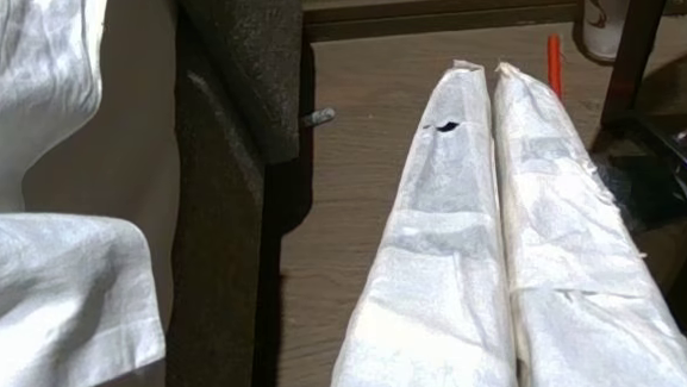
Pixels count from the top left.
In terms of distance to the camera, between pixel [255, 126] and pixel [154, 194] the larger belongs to pixel [255, 126].
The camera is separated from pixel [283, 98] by 73.9 cm.
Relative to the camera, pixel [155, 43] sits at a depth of 50.7 cm.
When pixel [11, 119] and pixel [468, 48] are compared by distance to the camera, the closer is pixel [11, 119].
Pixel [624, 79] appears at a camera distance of 77.3 cm.
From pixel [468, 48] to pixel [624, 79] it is 26.6 cm.
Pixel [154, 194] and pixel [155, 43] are 10.5 cm apart.
